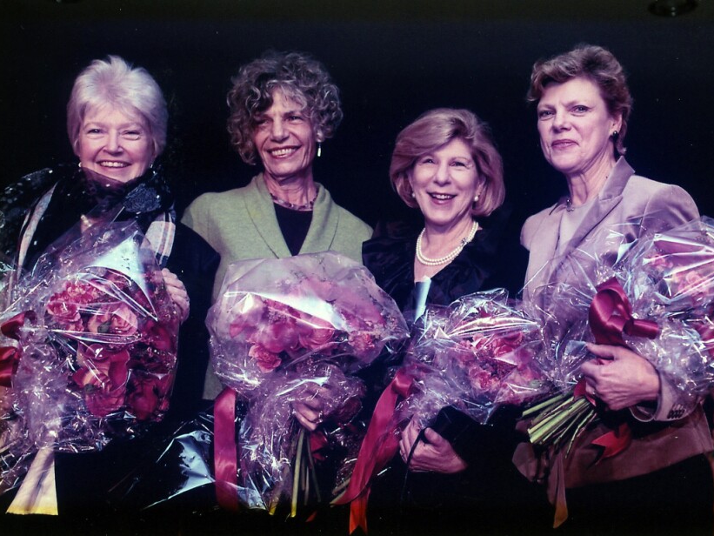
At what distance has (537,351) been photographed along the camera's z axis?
2.13 m

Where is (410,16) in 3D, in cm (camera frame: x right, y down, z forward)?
(18, -86, 241)

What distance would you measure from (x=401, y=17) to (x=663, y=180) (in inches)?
40.5

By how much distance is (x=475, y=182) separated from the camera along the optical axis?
2.29 meters

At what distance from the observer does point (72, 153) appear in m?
2.39

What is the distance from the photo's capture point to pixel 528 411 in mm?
2146

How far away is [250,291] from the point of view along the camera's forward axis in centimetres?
216

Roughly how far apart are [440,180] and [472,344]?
0.55m

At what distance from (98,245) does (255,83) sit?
29.0 inches

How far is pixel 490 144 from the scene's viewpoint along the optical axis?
2.30 meters

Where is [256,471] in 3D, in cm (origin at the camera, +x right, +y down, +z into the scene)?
(-31, 63, 218)

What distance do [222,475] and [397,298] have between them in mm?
776

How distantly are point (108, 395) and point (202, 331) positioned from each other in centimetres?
34

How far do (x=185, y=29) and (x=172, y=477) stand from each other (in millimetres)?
1488

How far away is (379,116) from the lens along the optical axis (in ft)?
7.76

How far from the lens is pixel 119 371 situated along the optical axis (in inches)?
84.0

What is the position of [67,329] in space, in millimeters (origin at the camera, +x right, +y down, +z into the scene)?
(-869, 184, 2130)

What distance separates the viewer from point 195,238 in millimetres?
2342
